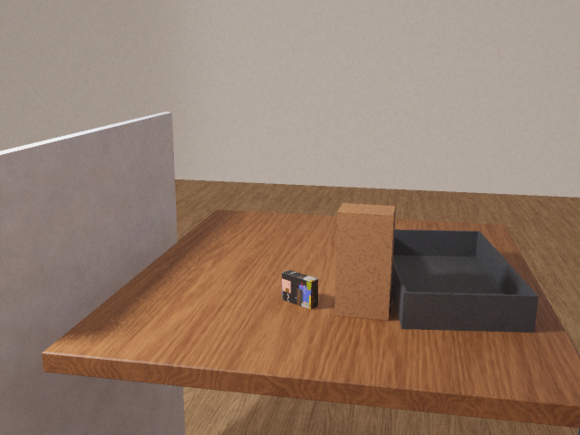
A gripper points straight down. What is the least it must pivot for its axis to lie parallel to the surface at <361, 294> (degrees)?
0
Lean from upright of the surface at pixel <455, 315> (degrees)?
0
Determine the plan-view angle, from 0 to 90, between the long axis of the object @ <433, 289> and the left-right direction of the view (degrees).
87
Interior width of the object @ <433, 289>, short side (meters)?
0.176
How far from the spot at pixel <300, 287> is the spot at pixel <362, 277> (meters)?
0.104
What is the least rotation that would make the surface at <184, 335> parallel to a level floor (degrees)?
0
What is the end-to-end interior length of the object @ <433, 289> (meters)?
0.316
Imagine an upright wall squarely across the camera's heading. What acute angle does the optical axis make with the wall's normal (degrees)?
15
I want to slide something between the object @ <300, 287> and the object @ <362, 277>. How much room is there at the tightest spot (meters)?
0.030
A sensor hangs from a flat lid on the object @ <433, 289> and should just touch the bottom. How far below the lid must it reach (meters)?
0.050
